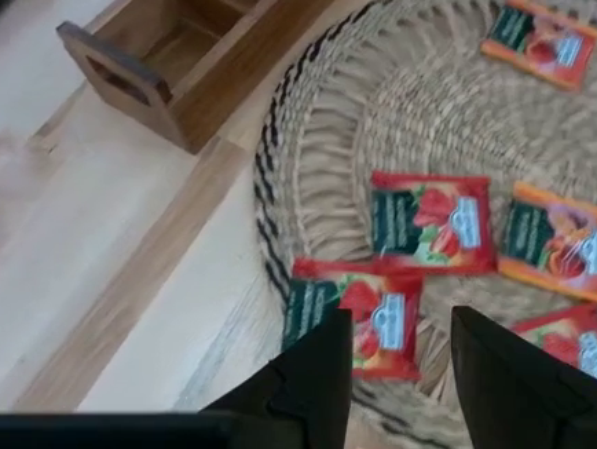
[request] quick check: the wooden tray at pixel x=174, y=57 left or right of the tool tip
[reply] left
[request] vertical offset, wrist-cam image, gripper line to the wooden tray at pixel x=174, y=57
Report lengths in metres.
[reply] up: 0.078
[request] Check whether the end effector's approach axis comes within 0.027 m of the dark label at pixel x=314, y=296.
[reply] No.
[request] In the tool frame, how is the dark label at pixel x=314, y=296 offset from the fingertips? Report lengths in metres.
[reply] left: 0.038, down: 0.053 and forward: 0.132
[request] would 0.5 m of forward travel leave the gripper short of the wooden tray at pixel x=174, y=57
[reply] No.
